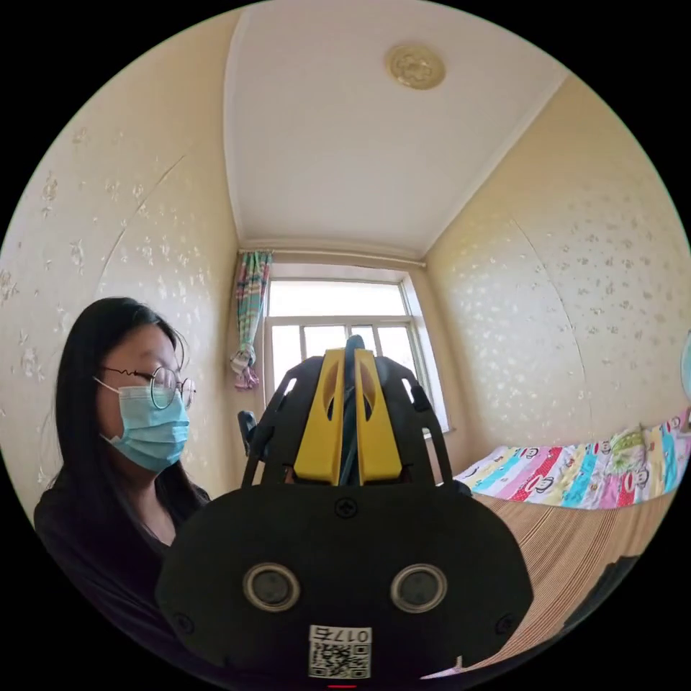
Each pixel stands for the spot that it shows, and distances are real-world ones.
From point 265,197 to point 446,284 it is 2.2 m.
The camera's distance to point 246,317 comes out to 1.7 m.
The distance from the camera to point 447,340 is 2.2 m.
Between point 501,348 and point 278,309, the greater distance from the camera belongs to point 278,309.
